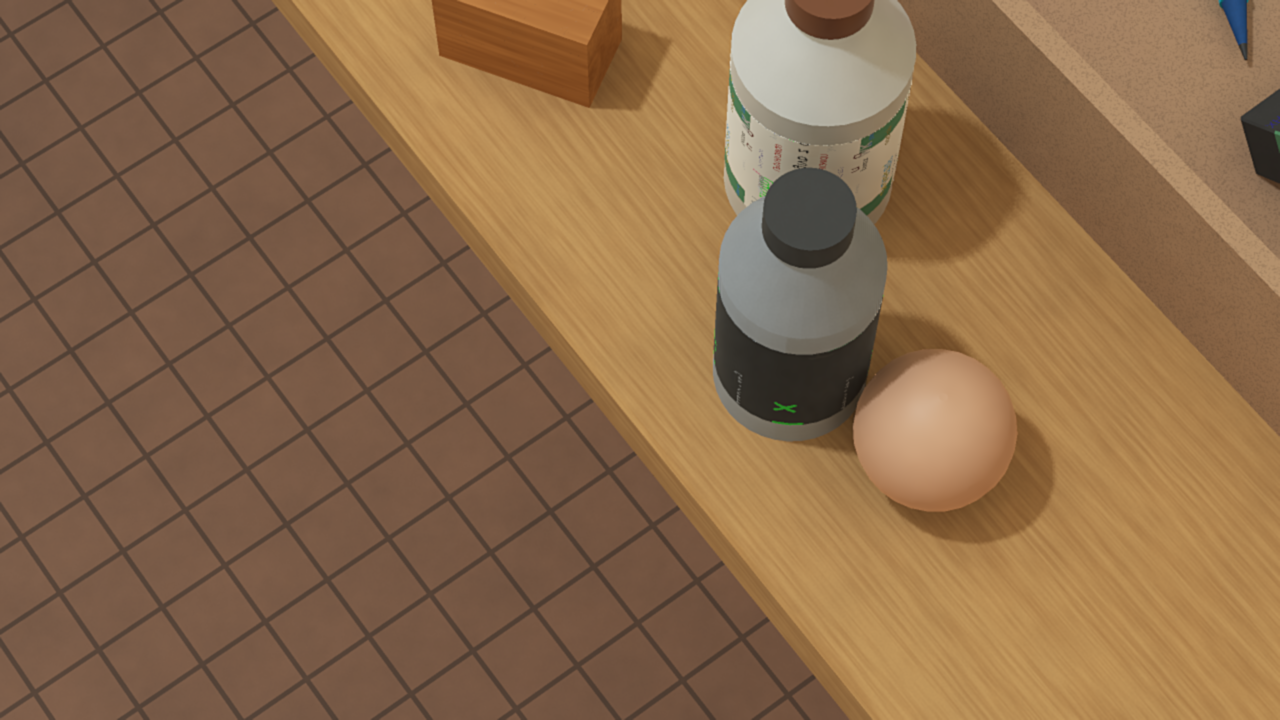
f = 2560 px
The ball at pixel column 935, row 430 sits 34.0 inches from the camera.
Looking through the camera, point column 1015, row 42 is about 36.0 inches away.
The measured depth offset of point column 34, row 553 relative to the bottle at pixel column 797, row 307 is 39.1 inches.
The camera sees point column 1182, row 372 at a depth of 36.7 inches.
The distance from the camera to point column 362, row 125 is 77.7 inches.
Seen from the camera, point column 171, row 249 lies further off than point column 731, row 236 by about 42.4 inches.
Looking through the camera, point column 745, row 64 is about 34.4 inches away.
